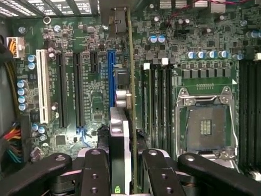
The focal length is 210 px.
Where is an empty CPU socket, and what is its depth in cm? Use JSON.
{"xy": [205, 127], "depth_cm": 26.2}
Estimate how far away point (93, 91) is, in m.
0.255
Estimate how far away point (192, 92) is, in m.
0.259
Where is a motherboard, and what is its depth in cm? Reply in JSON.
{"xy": [84, 85], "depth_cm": 25.4}
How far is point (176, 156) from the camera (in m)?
0.262
